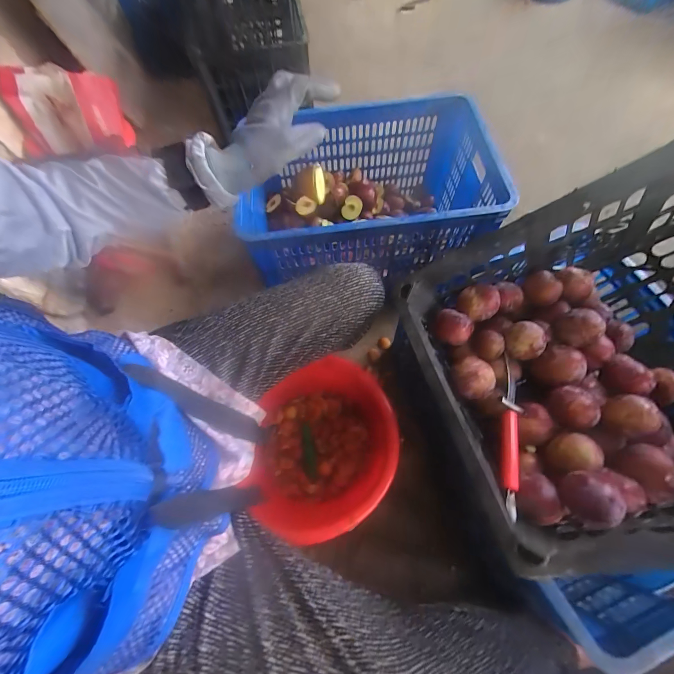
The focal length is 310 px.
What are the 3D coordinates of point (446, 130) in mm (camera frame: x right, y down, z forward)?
(271, -512, 761)

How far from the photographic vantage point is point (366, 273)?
0.442 m

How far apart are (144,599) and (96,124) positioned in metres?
1.042

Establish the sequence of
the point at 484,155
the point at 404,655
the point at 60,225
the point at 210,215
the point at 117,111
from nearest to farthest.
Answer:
the point at 60,225
the point at 404,655
the point at 484,155
the point at 117,111
the point at 210,215

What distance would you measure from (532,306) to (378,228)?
0.952 ft

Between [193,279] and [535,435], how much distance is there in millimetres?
920

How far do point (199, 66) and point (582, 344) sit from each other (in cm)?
124.1

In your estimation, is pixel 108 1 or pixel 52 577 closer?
pixel 52 577

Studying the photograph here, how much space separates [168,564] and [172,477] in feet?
0.284

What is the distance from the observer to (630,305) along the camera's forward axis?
0.502 meters

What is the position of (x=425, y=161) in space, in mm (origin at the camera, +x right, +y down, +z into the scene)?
(250, -495, 866)

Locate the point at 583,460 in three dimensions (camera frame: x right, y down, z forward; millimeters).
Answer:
(273, 136, 340)

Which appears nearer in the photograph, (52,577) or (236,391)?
(52,577)

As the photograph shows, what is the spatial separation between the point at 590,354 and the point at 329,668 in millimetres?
487

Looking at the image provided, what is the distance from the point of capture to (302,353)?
440mm

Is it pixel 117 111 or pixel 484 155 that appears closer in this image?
pixel 484 155

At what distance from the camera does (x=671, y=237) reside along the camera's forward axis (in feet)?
1.529

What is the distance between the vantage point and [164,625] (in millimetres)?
306

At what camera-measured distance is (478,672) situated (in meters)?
0.377

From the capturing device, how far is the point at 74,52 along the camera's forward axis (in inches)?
38.06

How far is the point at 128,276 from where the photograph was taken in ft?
2.897

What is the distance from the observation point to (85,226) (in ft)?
0.968

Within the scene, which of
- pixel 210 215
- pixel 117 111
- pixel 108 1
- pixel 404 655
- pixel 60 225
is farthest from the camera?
pixel 108 1
